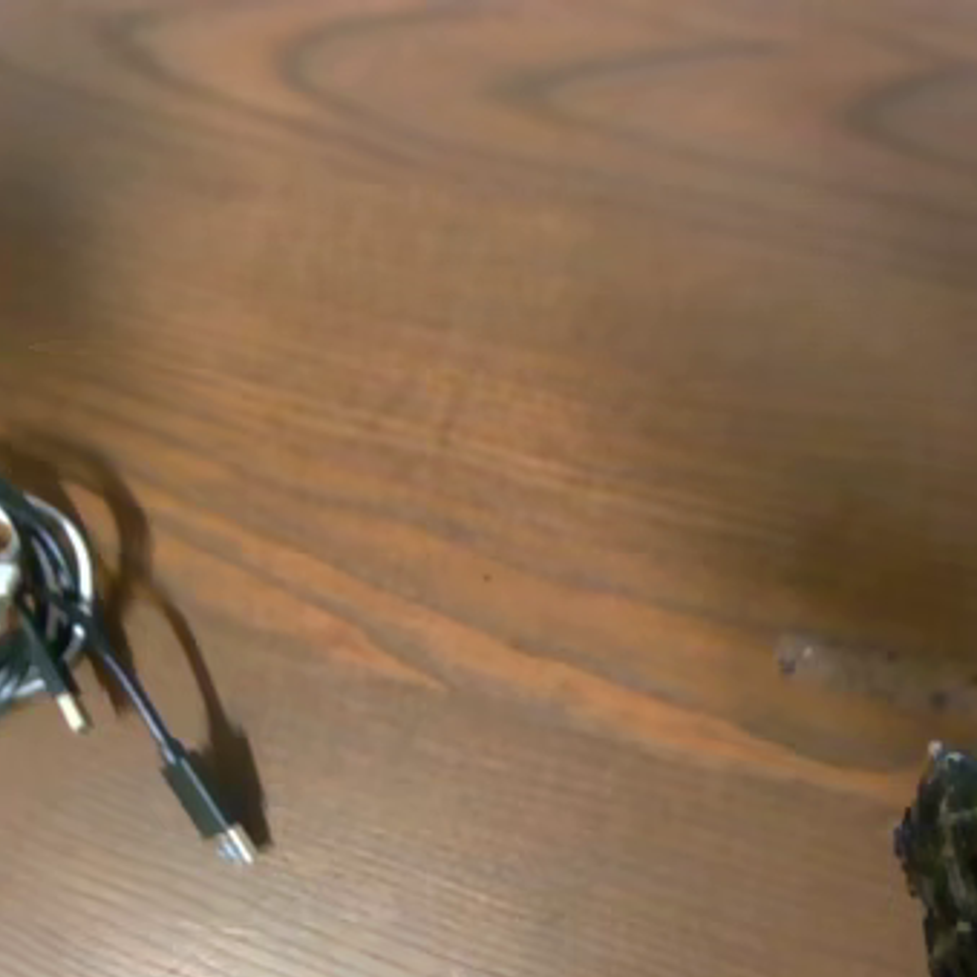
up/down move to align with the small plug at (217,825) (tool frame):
14.0 cm down
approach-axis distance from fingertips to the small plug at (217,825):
15.5 cm
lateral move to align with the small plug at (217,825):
6.4 cm left
